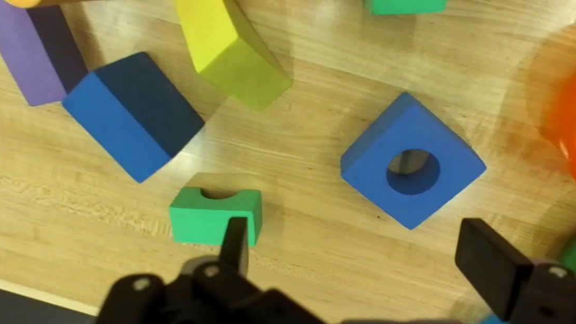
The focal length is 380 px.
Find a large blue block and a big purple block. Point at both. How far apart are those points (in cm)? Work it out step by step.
Large blue block: at (411, 194), depth: about 29.8 cm
Big purple block: at (29, 32), depth: about 27.5 cm
Difference across the image: about 30.4 cm
Depth difference = 29.8 - 27.5 = 2.3 cm
Distance = sqrt(difference across the image^2 + depth difference^2) = sqrt(30.4^2 + 2.3^2) = 30.5 cm
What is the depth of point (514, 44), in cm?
27.1
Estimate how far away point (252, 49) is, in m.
0.26
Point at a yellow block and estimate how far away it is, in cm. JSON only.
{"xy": [234, 61], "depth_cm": 25.8}
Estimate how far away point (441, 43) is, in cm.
27.6
